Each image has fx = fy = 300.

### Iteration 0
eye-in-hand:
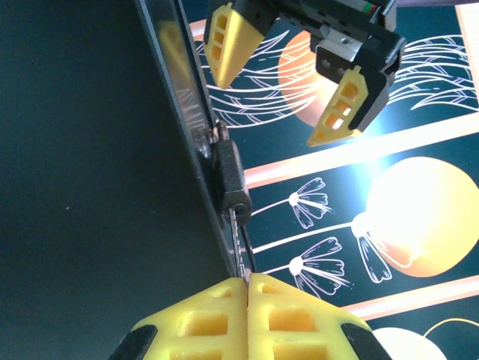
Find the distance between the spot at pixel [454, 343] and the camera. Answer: around 65.1 cm

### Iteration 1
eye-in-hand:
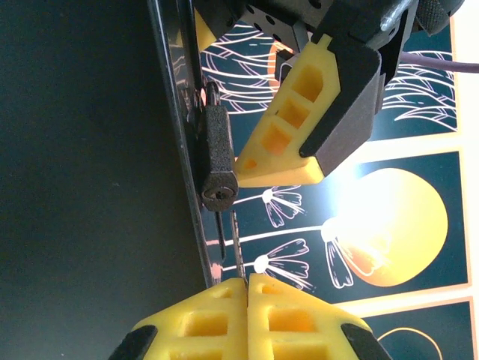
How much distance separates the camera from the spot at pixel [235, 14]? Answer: around 18.1 cm

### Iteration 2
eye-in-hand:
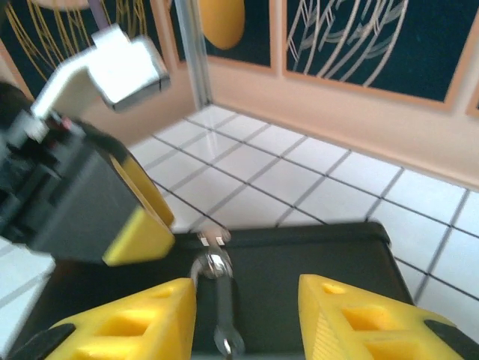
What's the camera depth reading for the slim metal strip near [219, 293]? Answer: around 17.2 cm

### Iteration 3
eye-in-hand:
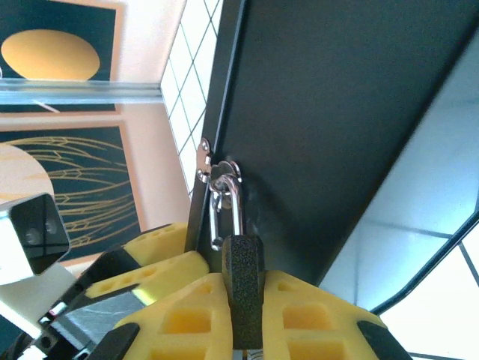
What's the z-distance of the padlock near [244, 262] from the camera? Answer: around 8.0 cm
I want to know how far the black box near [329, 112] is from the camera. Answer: around 8.2 cm
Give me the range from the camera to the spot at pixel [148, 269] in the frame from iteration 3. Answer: around 15.9 cm
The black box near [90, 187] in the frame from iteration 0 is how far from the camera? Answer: around 11.0 cm
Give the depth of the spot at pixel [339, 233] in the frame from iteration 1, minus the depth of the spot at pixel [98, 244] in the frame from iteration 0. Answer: 53.2 cm
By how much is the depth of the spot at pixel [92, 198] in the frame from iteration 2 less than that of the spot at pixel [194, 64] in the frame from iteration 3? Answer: 41.1 cm
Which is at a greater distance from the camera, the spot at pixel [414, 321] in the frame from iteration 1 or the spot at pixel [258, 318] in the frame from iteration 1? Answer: the spot at pixel [414, 321] in the frame from iteration 1
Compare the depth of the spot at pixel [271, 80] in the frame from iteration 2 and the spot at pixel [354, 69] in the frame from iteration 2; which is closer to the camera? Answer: the spot at pixel [354, 69] in the frame from iteration 2
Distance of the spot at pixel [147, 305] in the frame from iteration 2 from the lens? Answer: around 7.3 cm
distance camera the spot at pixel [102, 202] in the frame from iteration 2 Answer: around 14.9 cm
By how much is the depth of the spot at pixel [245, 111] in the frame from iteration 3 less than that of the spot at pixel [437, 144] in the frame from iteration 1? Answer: 54.8 cm
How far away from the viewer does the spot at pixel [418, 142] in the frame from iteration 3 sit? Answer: around 7.0 cm
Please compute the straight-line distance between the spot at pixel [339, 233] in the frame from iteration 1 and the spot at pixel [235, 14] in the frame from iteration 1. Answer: around 56.5 cm
